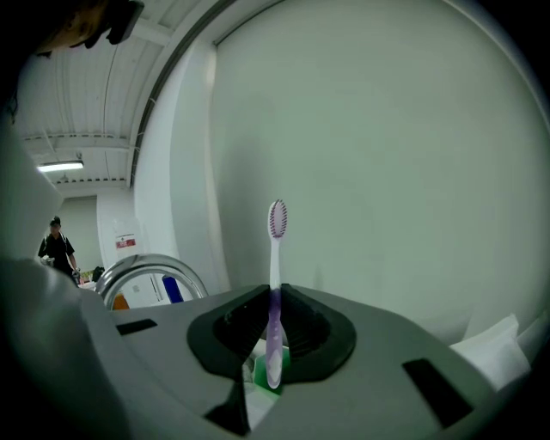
The range from the camera to the surface at <380, 228> is 208 mm.
The depth of the surface at <331, 247> is 260 mm.
Of the surface at <171, 156> and the surface at <306, 205>, the one nearer the lens is the surface at <306, 205>.
In this image, the depth of the surface at <343, 158> is roughly 231 mm.
From the camera's viewpoint, the farther of the surface at <216, 284> and the surface at <371, 236> is the surface at <216, 284>.
In the real scene, the surface at <331, 247> and the surface at <343, 158> are separated by 185 mm, point to point.
